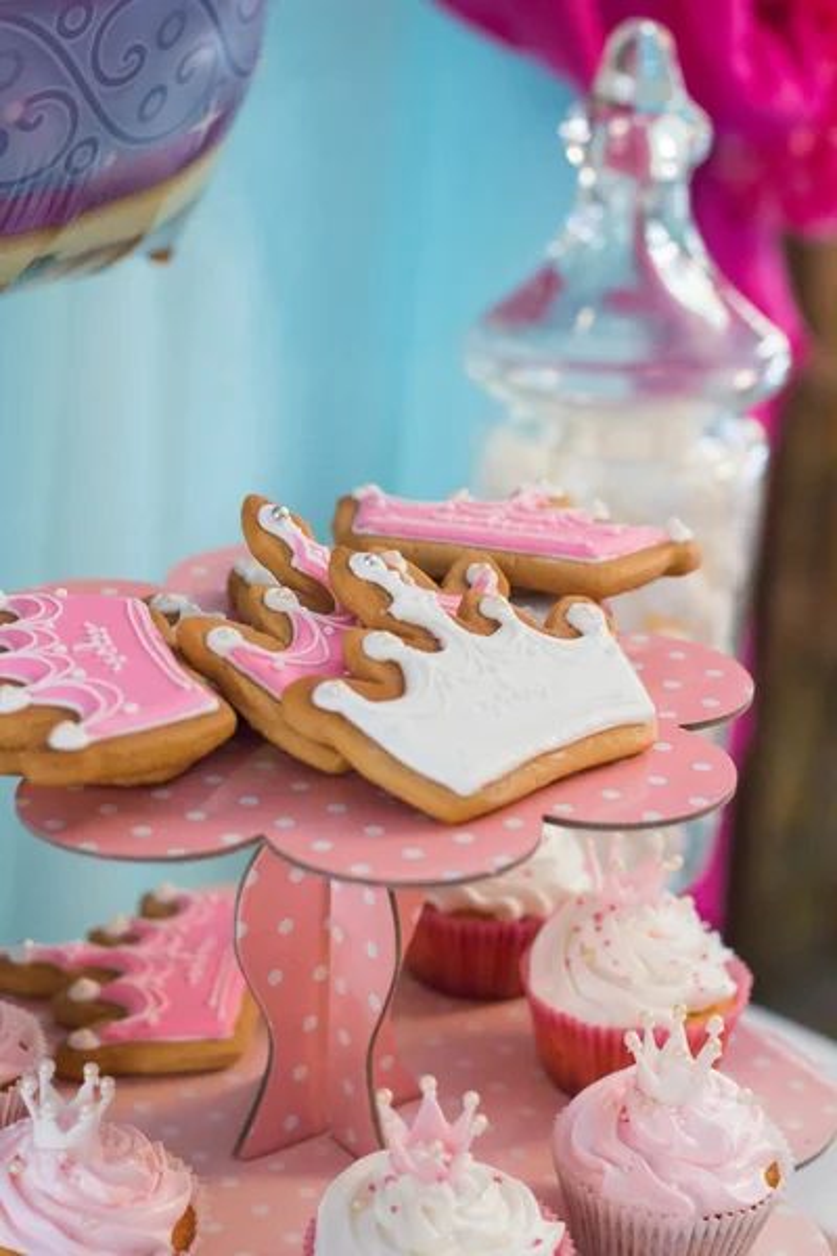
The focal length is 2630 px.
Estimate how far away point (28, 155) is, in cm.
64.7
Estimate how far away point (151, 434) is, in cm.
102.5
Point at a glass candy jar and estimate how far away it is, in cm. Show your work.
Position in the image: (637, 361)
Opposite edges: (612, 40), (712, 913)
Apparent size = sqrt((712 - 612)^2 + (913 - 40)^2) = 879 px
True size ≈ 34.6 cm
Distance from the camera = focal length * true size / apparent size = 2630 * 34.6 / 879 = 103.5 cm
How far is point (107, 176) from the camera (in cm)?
67.4
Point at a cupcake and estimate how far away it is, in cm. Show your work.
Position in the image: (624, 970)
Opposite edges: (538, 1049), (693, 905)
Apparent size = sqrt((693 - 538)^2 + (1049 - 905)^2) = 212 px
True size ≈ 6.4 cm
Distance from the camera = focal length * true size / apparent size = 2630 * 6.4 / 212 = 79.4 cm
